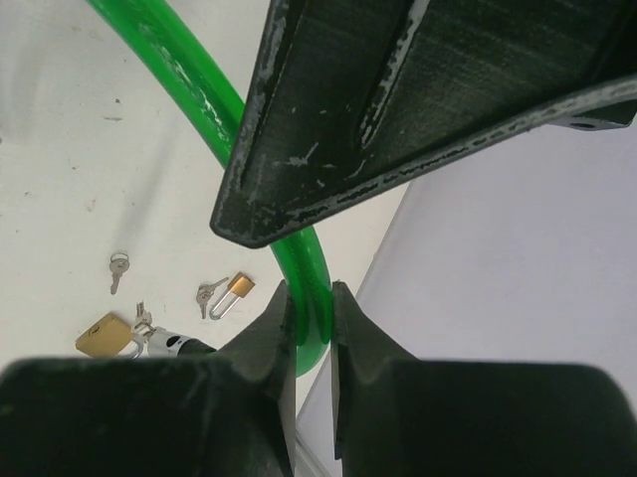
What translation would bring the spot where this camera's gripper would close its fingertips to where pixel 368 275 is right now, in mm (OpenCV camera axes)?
(93, 47, 579)

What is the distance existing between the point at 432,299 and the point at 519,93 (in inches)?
24.10

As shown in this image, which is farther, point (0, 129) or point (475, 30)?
point (0, 129)

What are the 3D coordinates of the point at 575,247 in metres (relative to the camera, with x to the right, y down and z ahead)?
(0.348, 0.009, 0.522)

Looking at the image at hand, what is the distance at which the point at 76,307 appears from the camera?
0.404 metres

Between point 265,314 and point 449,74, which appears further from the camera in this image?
point 265,314

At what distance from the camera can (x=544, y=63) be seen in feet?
0.236

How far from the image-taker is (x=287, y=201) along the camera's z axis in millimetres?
85

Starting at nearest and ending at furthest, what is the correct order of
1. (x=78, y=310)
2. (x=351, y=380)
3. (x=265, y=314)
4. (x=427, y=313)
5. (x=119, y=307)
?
(x=351, y=380), (x=265, y=314), (x=78, y=310), (x=119, y=307), (x=427, y=313)

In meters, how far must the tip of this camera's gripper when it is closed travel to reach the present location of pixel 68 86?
0.307

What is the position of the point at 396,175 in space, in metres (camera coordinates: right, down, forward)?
(0.016, -0.014, 0.081)

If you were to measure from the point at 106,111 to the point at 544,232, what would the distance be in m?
0.563

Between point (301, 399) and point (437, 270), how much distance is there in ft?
1.227

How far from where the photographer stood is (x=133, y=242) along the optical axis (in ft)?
1.355

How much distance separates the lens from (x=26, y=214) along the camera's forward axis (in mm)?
341

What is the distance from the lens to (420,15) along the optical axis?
7.0 centimetres

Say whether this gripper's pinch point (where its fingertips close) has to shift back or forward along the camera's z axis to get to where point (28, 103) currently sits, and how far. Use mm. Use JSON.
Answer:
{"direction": "forward", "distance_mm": 160}

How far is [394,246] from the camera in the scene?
2.346 feet

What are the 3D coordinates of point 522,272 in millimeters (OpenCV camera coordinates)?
(295, 46, 563)

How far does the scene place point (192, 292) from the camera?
48.9cm

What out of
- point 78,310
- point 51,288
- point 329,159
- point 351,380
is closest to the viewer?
point 351,380

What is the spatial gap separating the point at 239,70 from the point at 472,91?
1.239 feet

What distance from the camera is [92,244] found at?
38.7 cm

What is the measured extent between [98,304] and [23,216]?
12.2cm

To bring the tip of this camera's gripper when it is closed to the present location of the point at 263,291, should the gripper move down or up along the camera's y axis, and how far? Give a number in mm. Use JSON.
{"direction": "down", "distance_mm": 56}

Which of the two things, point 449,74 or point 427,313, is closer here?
point 449,74

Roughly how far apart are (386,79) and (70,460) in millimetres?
74
